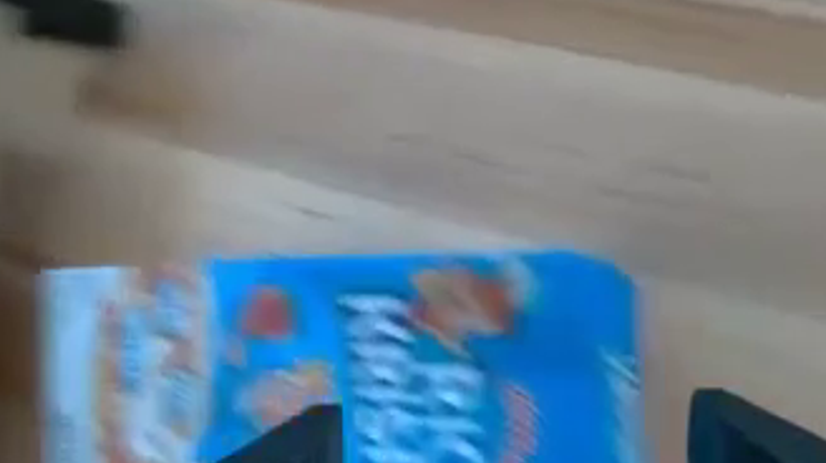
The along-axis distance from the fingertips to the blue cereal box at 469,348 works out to 4.3 centimeters.
